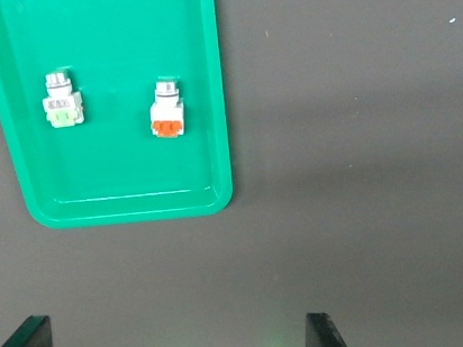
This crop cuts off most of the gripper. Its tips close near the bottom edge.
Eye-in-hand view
Input: In which direction and by how much should the end effector translate sideways to align with the green tray @ [110, 5], in m? Round it. Answer in JSON. Use signs: + is left.
Output: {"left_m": 0.10}
Input: What is the vertical displacement of the green tray @ [110, 5] from the gripper axis in the tool frame, in m? Round it. Answer in JSON. Use signs: + is up.
Output: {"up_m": 0.23}
Input: How far past the fingertips, in the pointing direction, is the green tray @ [110, 5], in m? Round it. Answer in JSON.
Output: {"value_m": 0.34}
